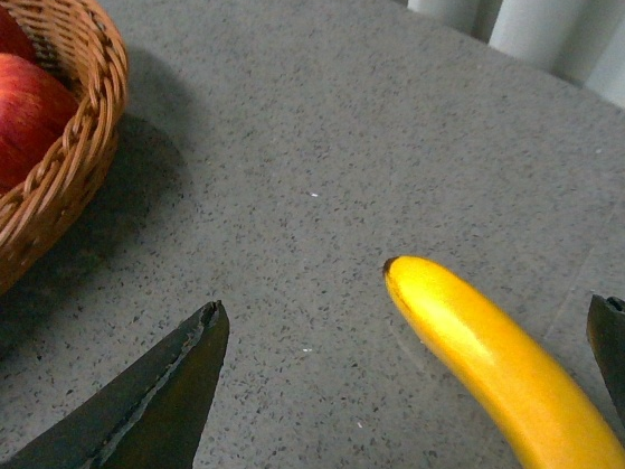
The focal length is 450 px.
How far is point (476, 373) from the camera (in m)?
0.187
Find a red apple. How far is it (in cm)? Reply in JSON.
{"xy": [38, 104], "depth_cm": 22.5}
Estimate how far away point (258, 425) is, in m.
0.207
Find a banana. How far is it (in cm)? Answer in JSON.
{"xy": [555, 431], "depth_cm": 16.9}
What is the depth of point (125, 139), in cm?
30.6
